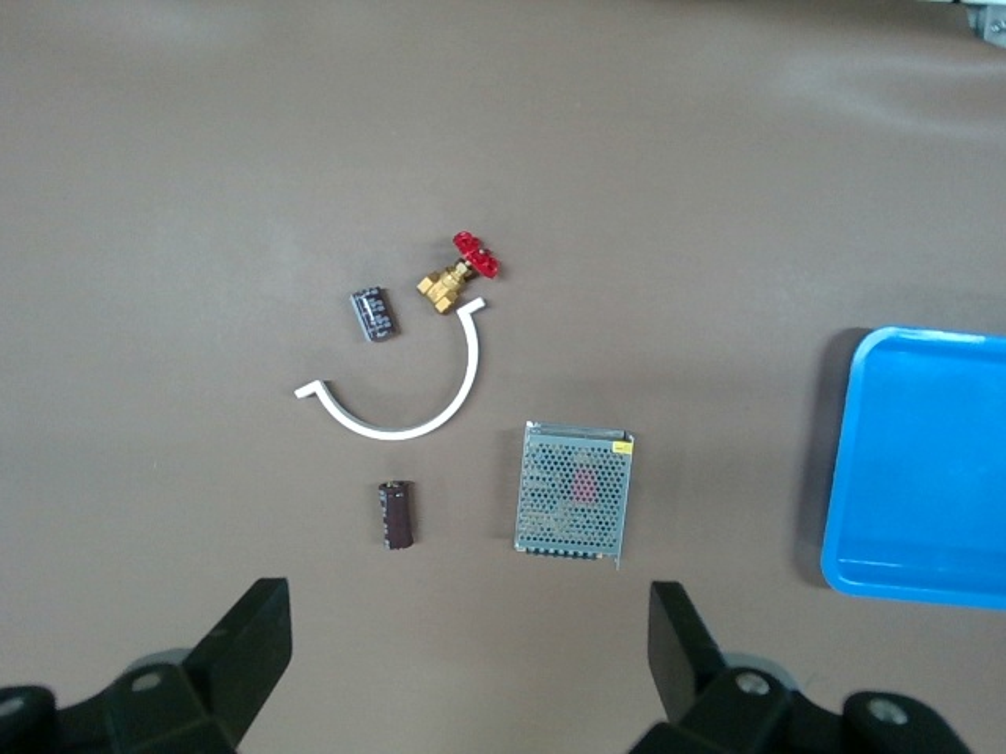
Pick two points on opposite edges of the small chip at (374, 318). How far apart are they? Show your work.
Physical size ≈ 4.8 cm
Edge pixels: (365, 290), (382, 339)
Size in pixels = sqrt((382 - 365)^2 + (339 - 290)^2) = 52 px
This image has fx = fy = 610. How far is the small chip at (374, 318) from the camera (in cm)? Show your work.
Depth = focal length * physical size / size in pixels = 610 * 4.8 / 52 = 56.3 cm
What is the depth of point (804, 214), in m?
0.585
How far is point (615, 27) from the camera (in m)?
0.568
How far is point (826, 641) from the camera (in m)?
0.626
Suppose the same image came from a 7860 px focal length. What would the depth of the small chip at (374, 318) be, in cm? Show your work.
Depth = focal length * physical size / size in pixels = 7860 * 4.8 / 52 = 725.5 cm
